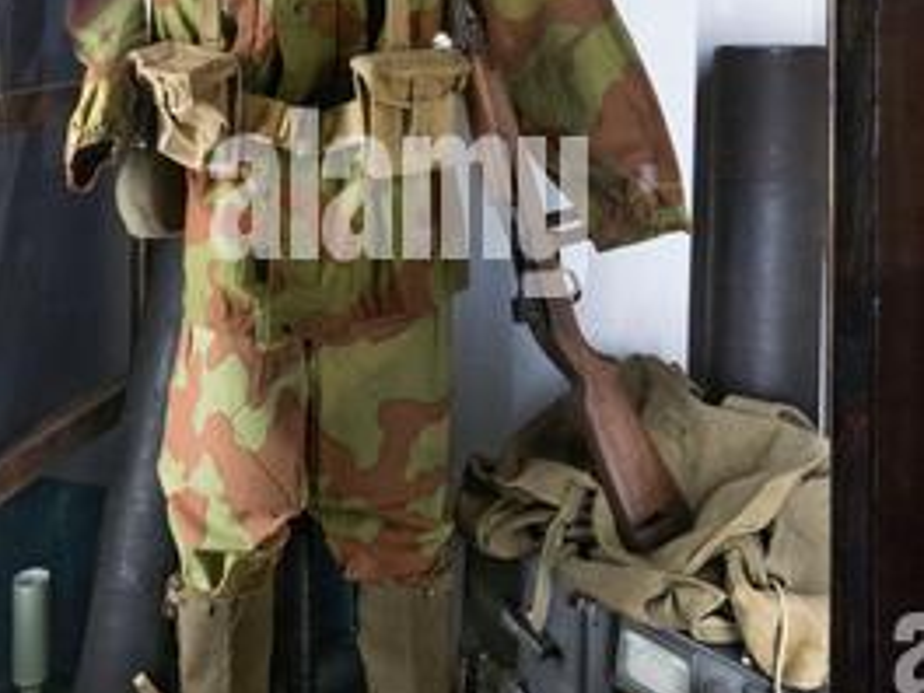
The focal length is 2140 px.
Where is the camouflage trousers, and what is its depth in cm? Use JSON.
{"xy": [309, 449], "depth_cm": 278.9}
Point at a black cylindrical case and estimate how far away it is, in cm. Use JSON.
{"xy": [131, 565], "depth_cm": 309.1}
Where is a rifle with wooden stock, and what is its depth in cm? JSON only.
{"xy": [554, 313], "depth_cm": 277.9}
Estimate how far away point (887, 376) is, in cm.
229.6
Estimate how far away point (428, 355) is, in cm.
275.9
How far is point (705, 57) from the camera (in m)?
2.791
